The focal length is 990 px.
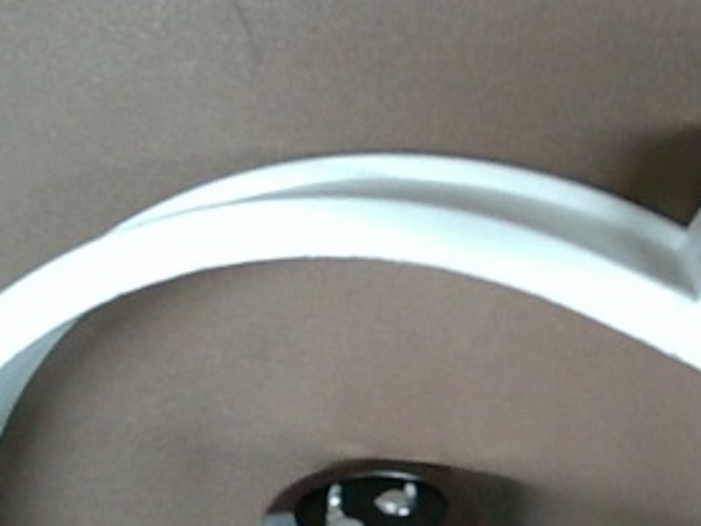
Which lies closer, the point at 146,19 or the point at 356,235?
the point at 356,235

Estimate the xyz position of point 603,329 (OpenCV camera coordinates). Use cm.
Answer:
(3.6, 0.9, 13.8)

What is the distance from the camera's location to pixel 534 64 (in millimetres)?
130

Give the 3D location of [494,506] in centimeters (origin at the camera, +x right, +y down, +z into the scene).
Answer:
(2.2, 3.8, 15.0)

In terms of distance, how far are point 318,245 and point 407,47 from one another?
3.3cm

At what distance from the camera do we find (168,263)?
122 mm

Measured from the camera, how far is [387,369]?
14.7cm

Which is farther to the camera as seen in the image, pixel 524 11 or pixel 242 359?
pixel 242 359

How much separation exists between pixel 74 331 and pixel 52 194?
0.82 inches

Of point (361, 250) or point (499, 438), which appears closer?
point (361, 250)

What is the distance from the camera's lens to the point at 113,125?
0.480ft

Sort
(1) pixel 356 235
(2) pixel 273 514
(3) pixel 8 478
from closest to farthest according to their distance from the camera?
(1) pixel 356 235
(2) pixel 273 514
(3) pixel 8 478

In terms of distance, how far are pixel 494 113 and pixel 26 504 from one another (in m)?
0.099

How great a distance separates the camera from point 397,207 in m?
0.115

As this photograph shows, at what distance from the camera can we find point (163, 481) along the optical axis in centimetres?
16.1

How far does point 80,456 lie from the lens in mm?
163

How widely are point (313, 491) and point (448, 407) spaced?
0.023 meters

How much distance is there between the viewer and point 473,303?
0.141m

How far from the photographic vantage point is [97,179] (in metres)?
0.149

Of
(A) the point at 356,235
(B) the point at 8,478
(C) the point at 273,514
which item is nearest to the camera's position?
(A) the point at 356,235

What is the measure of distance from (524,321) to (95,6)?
7.2 cm

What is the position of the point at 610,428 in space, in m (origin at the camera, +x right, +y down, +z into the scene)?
(0.039, 0.025, 0.142)
